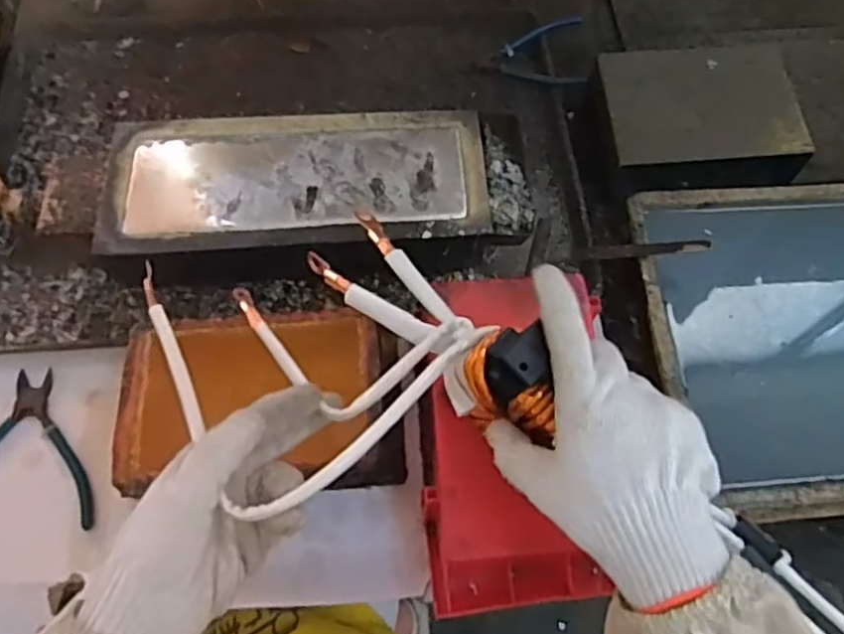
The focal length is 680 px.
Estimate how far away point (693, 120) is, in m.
0.71
